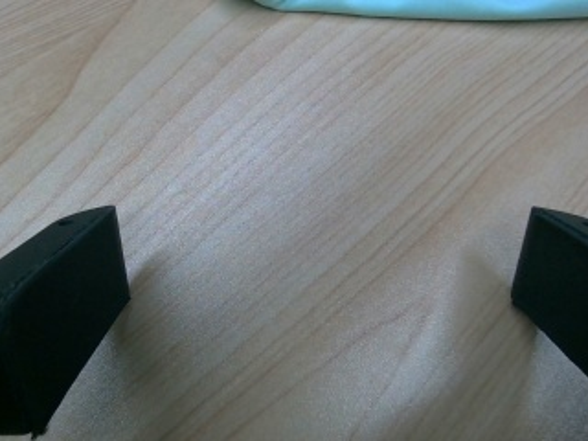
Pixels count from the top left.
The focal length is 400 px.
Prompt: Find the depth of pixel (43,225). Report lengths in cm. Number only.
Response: 10.3

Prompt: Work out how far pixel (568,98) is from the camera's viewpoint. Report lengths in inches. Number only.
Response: 4.8

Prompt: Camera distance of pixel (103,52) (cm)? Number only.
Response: 12.7

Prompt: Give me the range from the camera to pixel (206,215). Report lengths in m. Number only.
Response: 0.104

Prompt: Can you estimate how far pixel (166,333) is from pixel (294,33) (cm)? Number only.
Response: 10.0

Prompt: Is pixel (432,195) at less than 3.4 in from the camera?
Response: No

